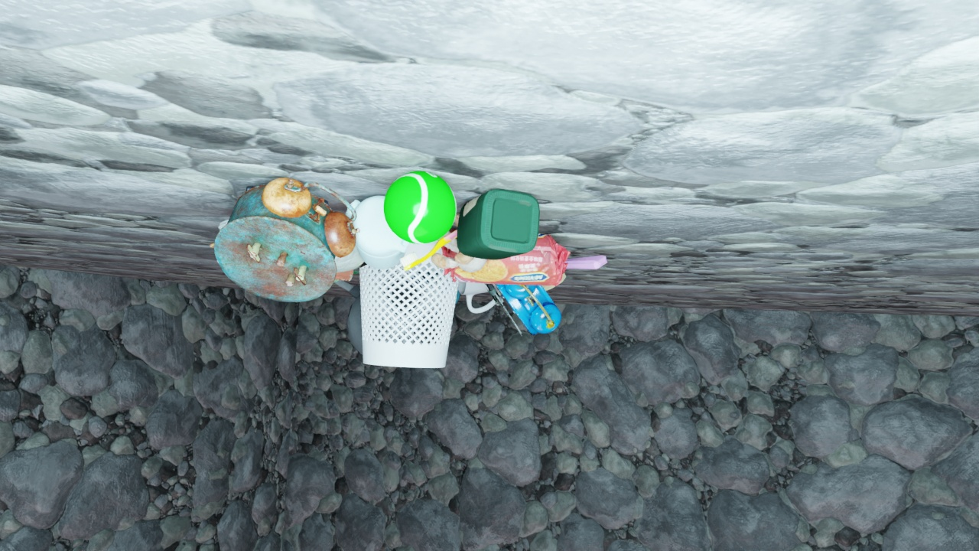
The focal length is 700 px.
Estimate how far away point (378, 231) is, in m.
0.800
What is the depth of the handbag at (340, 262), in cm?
92.5
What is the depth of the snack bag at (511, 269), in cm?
97.2
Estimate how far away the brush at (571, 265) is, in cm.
115.5
